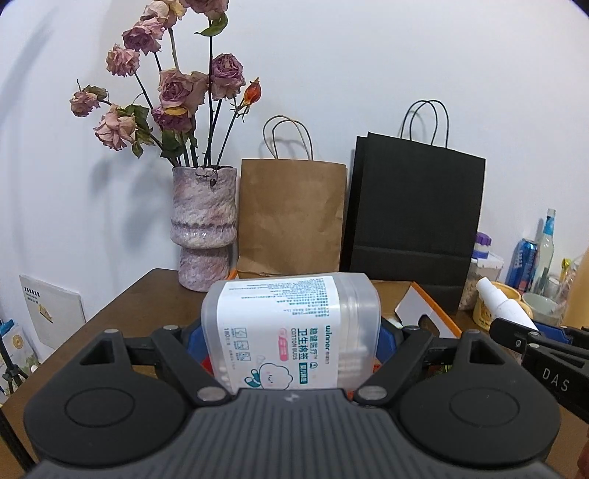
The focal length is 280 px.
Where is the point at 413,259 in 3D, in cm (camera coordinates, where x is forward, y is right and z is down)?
(48.0, 22.4, 2.6)

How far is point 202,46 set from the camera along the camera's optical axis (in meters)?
0.48

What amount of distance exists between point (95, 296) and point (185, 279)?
0.44m

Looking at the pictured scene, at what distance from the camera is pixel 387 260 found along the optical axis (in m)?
0.48

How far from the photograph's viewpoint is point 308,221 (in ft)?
1.70

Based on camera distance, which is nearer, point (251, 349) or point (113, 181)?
point (251, 349)

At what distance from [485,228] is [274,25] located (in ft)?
2.30

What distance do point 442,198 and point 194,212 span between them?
0.45 m

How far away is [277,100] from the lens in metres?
0.52

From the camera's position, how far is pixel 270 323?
0.329 feet

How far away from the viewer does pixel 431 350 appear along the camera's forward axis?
0.284ft

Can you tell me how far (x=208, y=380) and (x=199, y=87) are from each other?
405mm

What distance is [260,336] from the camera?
101 millimetres

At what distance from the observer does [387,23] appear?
44.8cm

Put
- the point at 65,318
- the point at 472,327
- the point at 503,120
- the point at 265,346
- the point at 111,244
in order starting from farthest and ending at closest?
the point at 65,318
the point at 111,244
the point at 503,120
the point at 472,327
the point at 265,346

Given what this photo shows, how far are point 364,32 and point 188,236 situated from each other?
0.58m

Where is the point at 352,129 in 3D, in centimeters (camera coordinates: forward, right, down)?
(53.0, 12.4, -24.3)

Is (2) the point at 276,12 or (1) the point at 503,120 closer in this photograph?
(2) the point at 276,12

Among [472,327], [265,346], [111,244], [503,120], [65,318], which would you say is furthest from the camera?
[65,318]

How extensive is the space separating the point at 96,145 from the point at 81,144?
0.208ft

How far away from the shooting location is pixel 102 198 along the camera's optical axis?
59.6cm

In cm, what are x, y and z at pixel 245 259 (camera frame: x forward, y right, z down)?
(56.1, -9.9, 2.8)
